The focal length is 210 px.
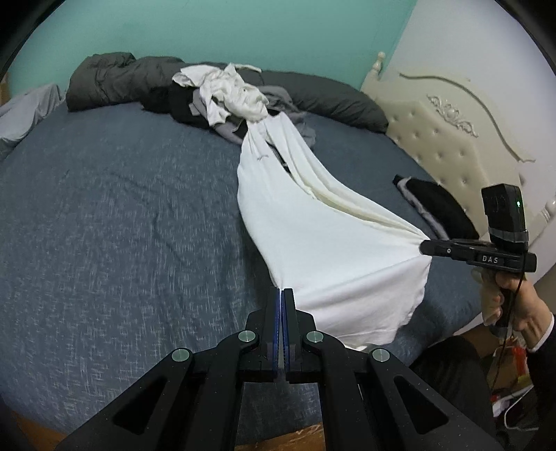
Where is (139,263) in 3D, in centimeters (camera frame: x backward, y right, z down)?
(-28.1, -21.7, 4.1)

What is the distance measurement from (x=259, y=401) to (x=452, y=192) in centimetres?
112.2

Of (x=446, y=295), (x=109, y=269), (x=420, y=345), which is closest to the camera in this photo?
(x=109, y=269)

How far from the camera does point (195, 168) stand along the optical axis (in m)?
0.46

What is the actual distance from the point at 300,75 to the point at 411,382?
1293 millimetres

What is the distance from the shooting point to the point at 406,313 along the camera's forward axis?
0.656 feet

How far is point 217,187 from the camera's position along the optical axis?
43.7 centimetres

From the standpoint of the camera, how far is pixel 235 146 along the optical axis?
1.857 ft

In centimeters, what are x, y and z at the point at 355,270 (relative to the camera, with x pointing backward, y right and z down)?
(-18.9, 7.1, 3.1)

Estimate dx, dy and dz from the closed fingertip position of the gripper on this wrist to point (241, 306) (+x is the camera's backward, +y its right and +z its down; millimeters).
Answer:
(-165, -54, 66)

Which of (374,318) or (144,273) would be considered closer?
(374,318)

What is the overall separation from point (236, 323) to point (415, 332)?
1.124ft

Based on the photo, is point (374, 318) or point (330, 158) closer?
point (374, 318)

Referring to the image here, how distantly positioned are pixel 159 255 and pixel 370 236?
1.010 feet

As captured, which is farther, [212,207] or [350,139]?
[350,139]

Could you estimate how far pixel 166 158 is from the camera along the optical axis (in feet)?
1.47

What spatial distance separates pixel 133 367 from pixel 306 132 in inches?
33.76

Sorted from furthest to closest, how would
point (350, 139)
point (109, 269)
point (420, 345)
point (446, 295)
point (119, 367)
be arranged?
point (350, 139) > point (446, 295) > point (420, 345) > point (109, 269) > point (119, 367)

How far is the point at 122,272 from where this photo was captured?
25.9 cm

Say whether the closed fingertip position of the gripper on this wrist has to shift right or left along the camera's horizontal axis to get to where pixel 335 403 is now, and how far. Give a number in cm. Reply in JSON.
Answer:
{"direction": "right", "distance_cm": 1.7}

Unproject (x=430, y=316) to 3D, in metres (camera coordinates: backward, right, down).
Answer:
(-0.362, 0.334, 0.176)

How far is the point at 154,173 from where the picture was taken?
1.324 ft

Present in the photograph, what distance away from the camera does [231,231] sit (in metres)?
0.38

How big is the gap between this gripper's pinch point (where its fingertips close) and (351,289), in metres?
0.07

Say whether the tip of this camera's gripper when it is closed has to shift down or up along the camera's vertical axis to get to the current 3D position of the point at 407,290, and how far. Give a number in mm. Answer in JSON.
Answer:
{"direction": "down", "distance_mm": 27}

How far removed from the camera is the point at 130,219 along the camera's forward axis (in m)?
0.32

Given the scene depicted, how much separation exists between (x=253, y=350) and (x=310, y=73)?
149.2cm
